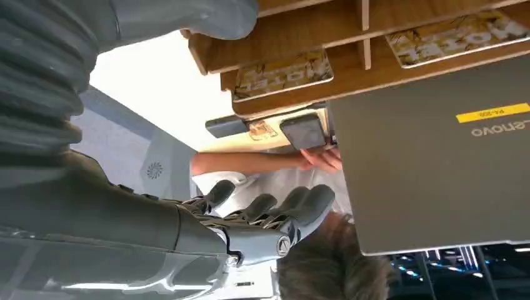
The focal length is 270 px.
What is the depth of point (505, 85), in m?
0.300
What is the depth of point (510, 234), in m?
0.237
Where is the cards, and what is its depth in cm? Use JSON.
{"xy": [284, 74], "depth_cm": 14.7}
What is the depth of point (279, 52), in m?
0.160
